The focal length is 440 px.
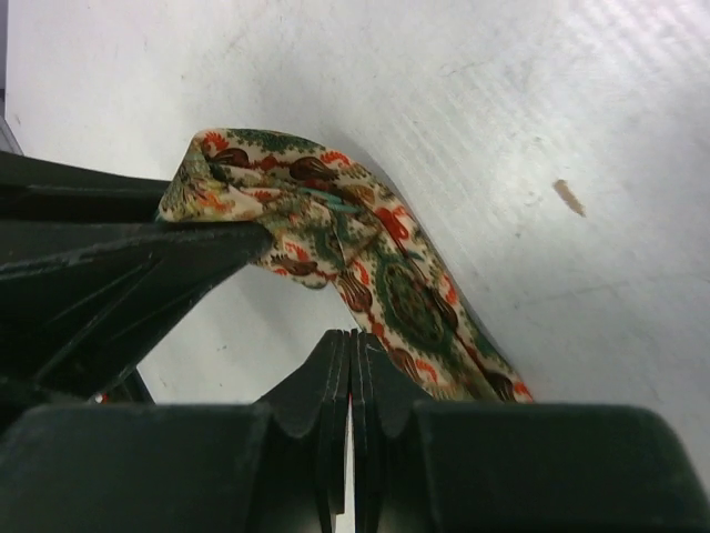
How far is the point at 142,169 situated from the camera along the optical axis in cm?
27.6

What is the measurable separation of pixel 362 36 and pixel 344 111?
0.027m

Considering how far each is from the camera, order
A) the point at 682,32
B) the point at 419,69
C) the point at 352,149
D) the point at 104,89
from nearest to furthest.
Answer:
the point at 682,32, the point at 419,69, the point at 352,149, the point at 104,89

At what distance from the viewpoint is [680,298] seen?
112mm

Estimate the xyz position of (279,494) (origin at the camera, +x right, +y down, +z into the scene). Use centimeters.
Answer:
(-0.6, 2.0, 3.7)

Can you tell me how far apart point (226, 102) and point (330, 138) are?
6.8 centimetres

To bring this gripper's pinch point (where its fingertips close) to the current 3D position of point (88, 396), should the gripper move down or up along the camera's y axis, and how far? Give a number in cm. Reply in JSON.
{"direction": "down", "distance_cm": 2.3}

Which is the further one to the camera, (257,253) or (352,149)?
(352,149)

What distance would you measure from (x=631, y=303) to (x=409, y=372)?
0.075m

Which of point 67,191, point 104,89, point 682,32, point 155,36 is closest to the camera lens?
point 682,32

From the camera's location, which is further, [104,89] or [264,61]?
[104,89]

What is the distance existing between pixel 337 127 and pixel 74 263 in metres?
0.102

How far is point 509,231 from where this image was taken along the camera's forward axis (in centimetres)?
13.7

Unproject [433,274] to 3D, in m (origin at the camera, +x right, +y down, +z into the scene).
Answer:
(0.028, 0.003, 0.154)

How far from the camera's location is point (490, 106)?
0.131 metres

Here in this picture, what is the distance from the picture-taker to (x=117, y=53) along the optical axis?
26.1 cm

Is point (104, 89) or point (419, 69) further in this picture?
point (104, 89)

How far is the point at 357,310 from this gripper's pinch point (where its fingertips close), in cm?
2.3

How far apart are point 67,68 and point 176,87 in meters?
0.145

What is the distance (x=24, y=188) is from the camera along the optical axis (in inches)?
4.55

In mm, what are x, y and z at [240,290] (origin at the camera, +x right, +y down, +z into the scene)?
(-62, 14, 240)

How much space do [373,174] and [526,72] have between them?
2.28 inches

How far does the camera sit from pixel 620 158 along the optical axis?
113 mm

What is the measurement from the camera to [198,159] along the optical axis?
0.119 metres

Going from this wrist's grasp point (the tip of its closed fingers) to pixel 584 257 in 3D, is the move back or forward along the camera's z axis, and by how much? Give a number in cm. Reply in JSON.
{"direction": "back", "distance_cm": 2.5}

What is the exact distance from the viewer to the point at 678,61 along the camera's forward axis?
0.332ft

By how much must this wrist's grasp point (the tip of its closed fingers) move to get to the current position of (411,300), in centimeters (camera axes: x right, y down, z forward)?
(2.4, -0.6, 1.0)
